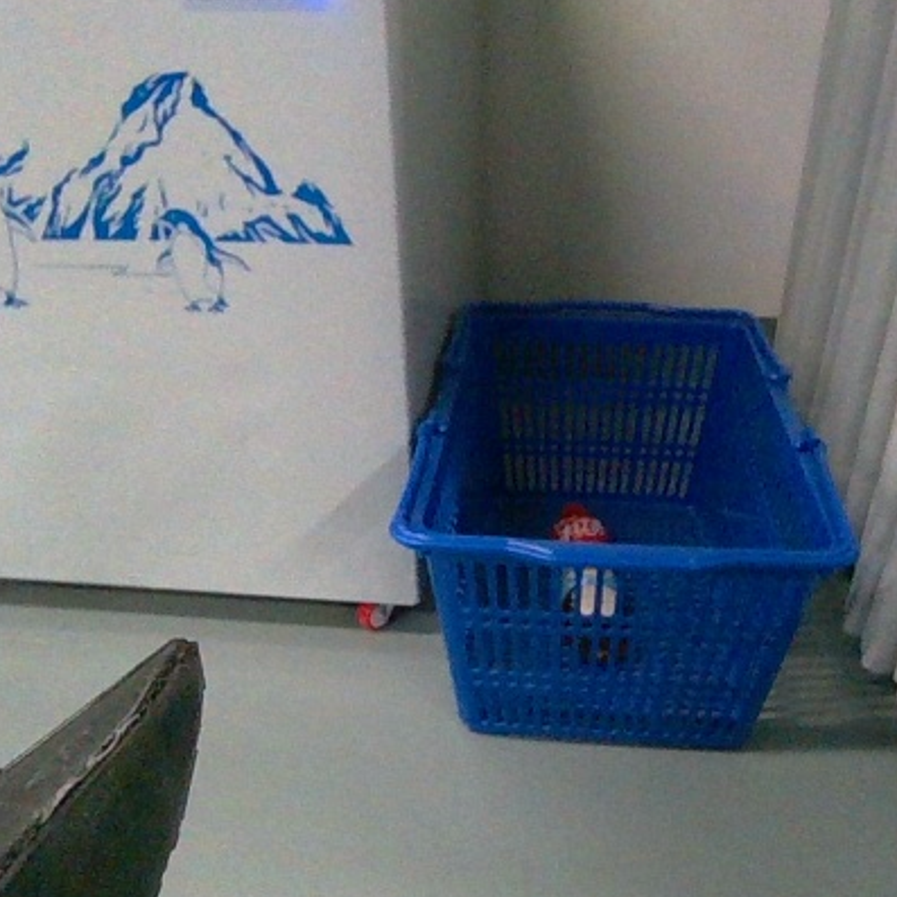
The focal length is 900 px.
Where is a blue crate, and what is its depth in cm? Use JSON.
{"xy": [651, 416], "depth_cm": 103.1}
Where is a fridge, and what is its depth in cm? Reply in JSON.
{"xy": [118, 186], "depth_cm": 68.2}
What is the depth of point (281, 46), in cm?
62.2
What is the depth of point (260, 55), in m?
0.626
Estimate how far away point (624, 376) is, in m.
1.009
